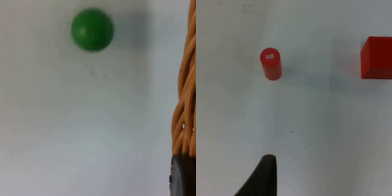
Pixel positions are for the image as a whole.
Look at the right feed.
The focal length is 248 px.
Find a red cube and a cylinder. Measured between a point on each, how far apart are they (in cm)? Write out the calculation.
Red cube: pixel (382, 57), depth ≈ 36.3 cm
Cylinder: pixel (271, 64), depth ≈ 35.4 cm
Offset in the image plane ≈ 16.1 cm
Depth offset = 36.3 - 35.4 = 0.9 cm
Straight-line distance = sqrt(offset in the image plane^2 + depth offset^2) = sqrt(16.1^2 + 0.9^2) = 16.1 cm
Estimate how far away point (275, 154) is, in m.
0.38
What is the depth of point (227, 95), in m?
0.41
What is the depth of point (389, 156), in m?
0.37
